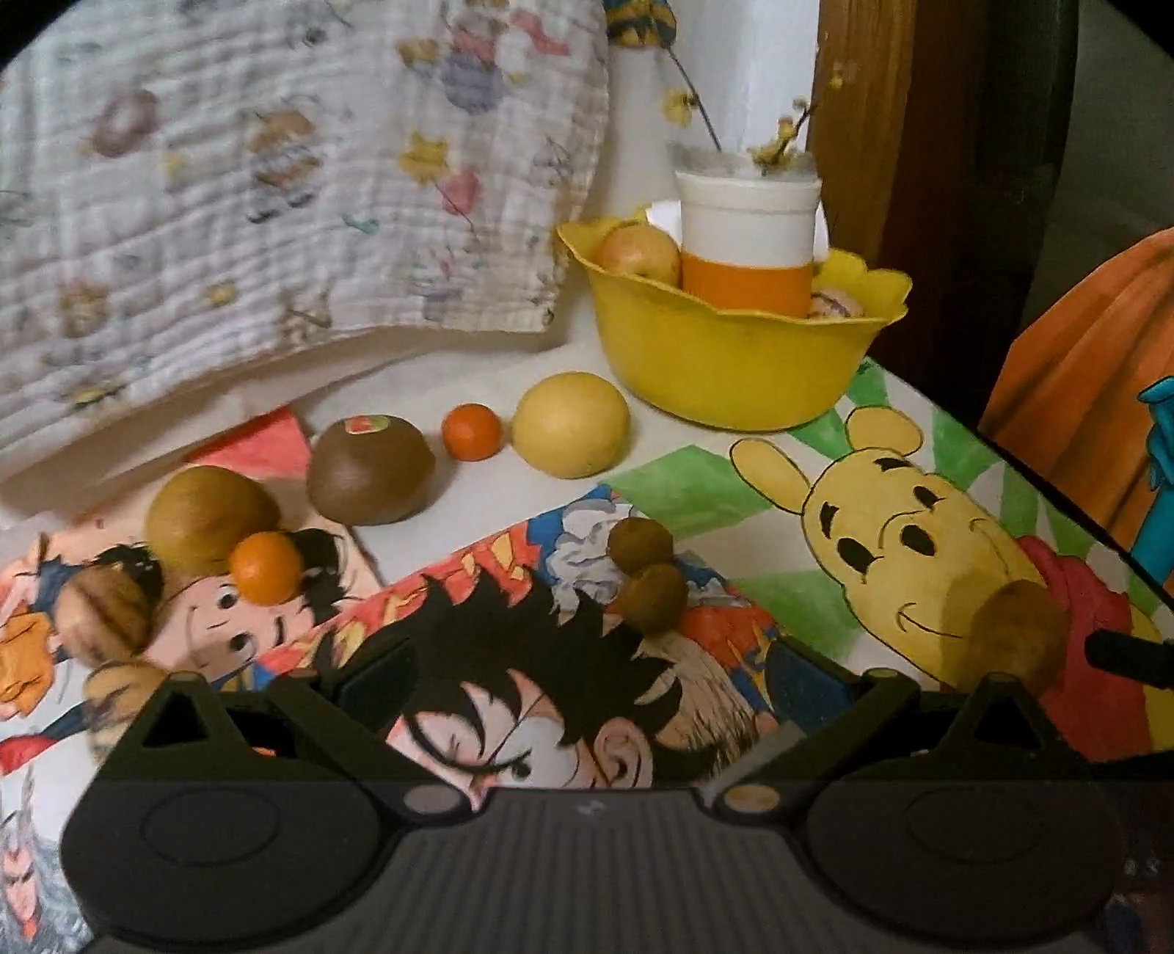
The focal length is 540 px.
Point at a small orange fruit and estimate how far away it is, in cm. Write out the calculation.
Position in the image: (471, 432)
Edge pixels: (472, 403), (472, 461)
Size in the image = 461 - 403 = 58 px
Physical size ≈ 3.3 cm
Depth = focal length * physical size / size in the image = 540 * 3.3 / 58 = 30.7 cm
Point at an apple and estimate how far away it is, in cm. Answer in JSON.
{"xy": [638, 253], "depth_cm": 29.1}
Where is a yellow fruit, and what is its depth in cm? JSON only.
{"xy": [571, 424], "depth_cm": 26.7}
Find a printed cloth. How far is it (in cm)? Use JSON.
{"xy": [293, 183], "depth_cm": 20.4}
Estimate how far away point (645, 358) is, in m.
0.297
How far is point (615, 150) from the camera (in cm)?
31.9
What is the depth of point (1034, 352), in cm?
41.6
